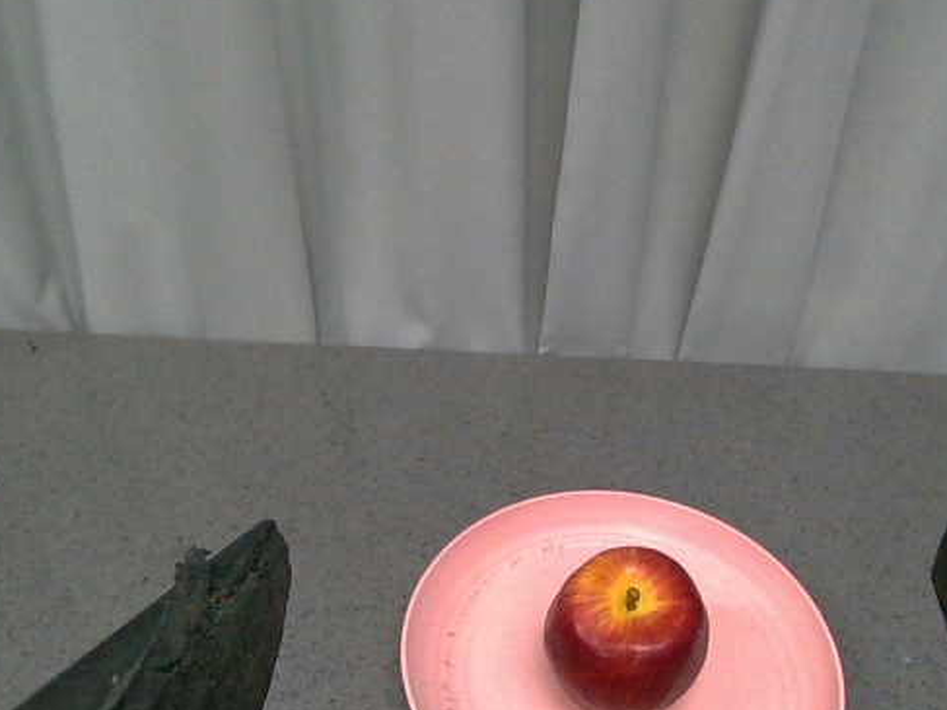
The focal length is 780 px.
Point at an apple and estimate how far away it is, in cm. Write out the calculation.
Location: (625, 637)
Endpoints: (589, 558), (664, 708)
Apparent size = √((664 - 589)² + (708 - 558)²) = 168 px
True size ≈ 7.6 cm
Distance from the camera = focal length · true size / apparent size = 780 · 7.6 / 168 = 35.3 cm
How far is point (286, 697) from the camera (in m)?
0.397
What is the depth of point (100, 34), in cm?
55.6
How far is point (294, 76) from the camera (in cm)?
58.6
